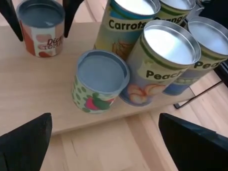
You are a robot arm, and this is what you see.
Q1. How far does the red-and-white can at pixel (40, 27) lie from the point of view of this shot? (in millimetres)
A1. 203 mm

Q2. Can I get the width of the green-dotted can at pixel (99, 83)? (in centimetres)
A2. 5.5 cm

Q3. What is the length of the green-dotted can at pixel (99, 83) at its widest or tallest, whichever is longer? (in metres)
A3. 0.079 m

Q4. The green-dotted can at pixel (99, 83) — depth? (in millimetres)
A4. 184 mm

